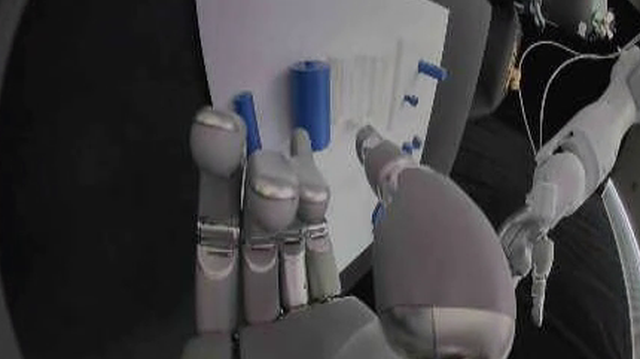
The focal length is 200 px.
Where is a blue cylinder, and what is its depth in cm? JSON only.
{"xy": [310, 102], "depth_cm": 15.0}
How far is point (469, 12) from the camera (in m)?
0.342
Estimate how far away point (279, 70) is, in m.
0.151
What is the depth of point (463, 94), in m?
0.518
